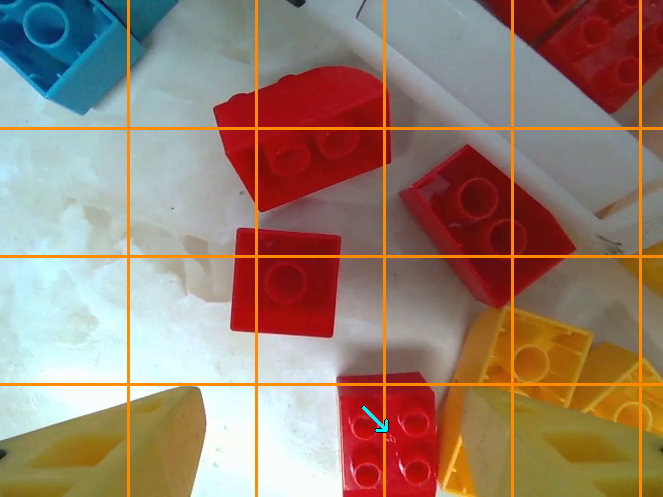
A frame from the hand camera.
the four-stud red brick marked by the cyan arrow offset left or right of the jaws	1.7 centimeters to the right.
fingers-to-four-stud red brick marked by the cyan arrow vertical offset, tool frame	3.7 centimeters down.
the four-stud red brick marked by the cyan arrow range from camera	13.2 centimeters.
